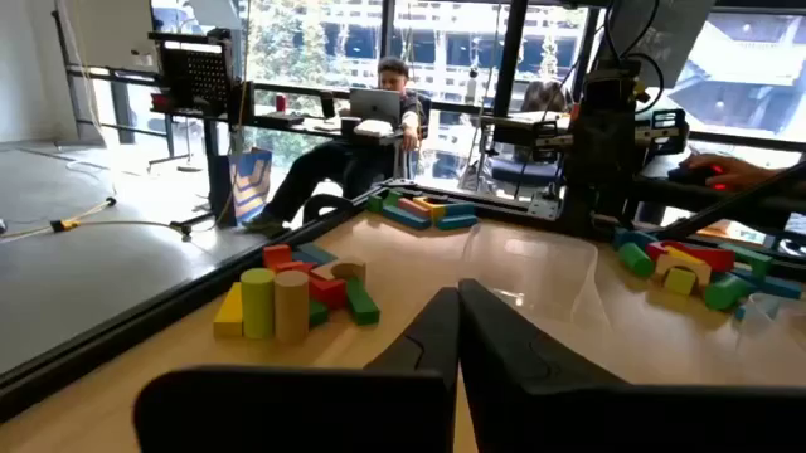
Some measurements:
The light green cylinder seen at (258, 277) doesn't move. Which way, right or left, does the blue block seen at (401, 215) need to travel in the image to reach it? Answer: Left
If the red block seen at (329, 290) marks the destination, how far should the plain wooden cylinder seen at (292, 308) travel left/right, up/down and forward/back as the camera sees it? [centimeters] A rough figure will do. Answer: 2 cm right, then 1 cm up, then 5 cm forward
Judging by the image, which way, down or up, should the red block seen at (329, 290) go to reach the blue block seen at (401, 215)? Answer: Up
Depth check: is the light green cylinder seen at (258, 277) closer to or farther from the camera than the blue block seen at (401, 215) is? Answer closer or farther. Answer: Closer
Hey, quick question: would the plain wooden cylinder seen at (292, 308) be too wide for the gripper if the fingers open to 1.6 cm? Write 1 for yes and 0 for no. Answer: 1
